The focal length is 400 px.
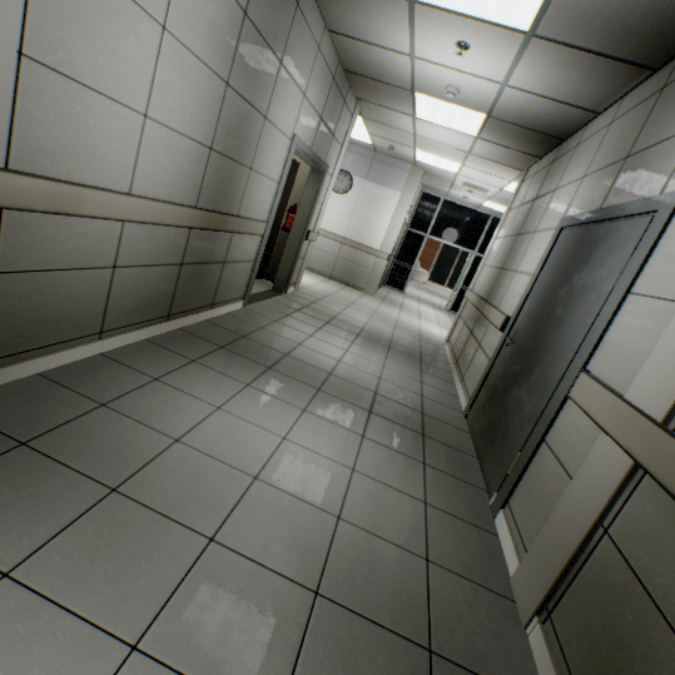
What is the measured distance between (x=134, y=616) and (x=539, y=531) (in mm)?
1954

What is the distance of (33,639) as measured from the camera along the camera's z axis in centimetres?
117

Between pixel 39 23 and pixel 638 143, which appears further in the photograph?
pixel 638 143

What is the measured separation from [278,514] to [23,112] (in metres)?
2.21

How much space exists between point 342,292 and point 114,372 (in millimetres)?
6965

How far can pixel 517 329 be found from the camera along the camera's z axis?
3.84 m

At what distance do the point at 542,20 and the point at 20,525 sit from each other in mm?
4367

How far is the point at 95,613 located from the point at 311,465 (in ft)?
4.50

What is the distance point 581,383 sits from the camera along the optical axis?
2267 millimetres

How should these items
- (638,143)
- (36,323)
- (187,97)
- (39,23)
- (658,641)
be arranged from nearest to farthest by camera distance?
(658,641), (39,23), (36,323), (187,97), (638,143)

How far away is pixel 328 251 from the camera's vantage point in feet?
34.4

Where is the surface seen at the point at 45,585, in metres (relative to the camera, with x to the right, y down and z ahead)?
(-0.98, 0.83, 1.31)

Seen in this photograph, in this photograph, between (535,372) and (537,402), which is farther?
(535,372)

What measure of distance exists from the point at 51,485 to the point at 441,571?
6.17 feet

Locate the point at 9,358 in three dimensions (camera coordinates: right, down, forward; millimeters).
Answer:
(-1816, 119, 2154)

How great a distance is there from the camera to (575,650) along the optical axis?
1.61m

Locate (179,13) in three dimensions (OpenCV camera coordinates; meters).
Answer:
(-0.94, -1.93, 2.35)

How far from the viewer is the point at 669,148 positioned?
251 centimetres

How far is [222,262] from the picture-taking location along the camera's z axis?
418 cm

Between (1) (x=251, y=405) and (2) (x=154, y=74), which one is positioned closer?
(2) (x=154, y=74)

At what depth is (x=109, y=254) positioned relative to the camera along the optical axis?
2.57m

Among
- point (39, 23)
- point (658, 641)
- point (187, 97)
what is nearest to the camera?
point (658, 641)

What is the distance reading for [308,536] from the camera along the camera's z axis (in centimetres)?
195
